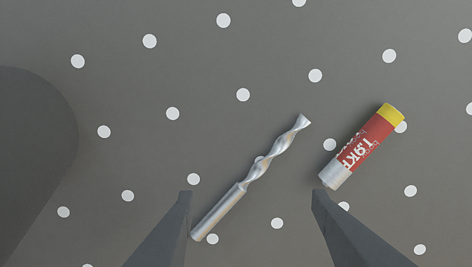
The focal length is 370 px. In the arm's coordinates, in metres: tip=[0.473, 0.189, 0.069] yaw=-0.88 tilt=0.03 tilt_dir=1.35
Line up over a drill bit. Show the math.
Drill bit: pixel (243, 185)
Where the gripper would land: (250, 179)
Offset right in the image ≈ -0.003 m
Offset up in the image ≈ -0.004 m
Image right, in the arm's axes = (cos(yaw), sin(yaw)) = (cos(-0.88), sin(-0.88)) = (0.637, -0.771)
Image up, in the arm's axes = (-sin(yaw), cos(yaw)) = (0.771, 0.637)
Move = offset right × image right + offset up × image up = -0.003 × (0.637, -0.771) + (-0.004) × (0.771, 0.637) = (-0.005, 0.000) m
Goal = tip + move = (0.473, 0.189) + (-0.005, 0.000) = (0.468, 0.189) m
Length of the move = √((-0.005)² + 0.000²) = 0.005 m
Lined up before the move (within 0.02 m)? 0.005 < 0.02, so yes
